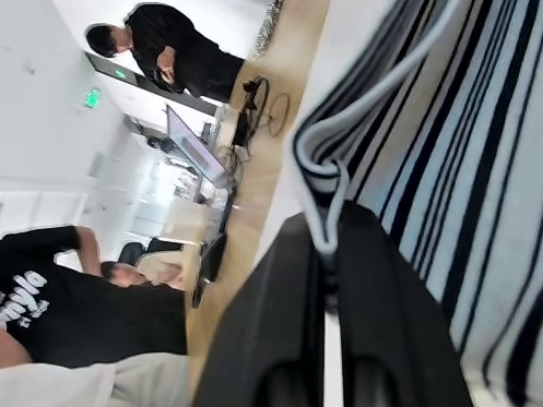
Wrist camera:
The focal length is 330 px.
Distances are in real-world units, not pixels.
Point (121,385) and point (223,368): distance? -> Approx. 27.3 inches
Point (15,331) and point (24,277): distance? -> Approx. 5.4 inches
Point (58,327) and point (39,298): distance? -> Approx. 3.7 inches
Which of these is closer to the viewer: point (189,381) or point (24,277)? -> Point (189,381)
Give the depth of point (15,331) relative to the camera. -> Approx. 36.8 inches
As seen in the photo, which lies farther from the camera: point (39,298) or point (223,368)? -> Point (39,298)
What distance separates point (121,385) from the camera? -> Approx. 24.6 inches
